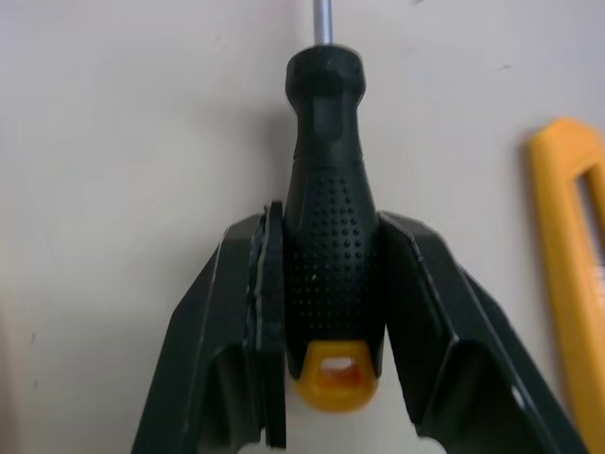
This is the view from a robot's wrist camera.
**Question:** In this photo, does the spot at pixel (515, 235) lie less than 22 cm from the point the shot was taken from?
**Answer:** yes

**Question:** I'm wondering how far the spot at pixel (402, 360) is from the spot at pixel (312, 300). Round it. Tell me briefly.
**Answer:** That's roughly 2 cm.

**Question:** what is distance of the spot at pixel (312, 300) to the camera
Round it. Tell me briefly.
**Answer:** I'd say 8 cm.

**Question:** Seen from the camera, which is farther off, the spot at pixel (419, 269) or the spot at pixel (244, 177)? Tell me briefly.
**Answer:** That's the spot at pixel (244, 177).

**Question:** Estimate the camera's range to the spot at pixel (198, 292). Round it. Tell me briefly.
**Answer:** That's 6 cm.

